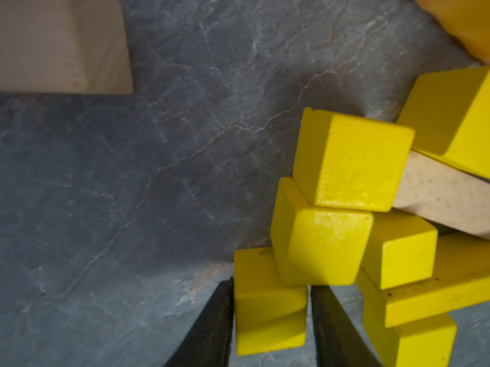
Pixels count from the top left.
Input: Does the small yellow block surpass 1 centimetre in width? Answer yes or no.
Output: Yes
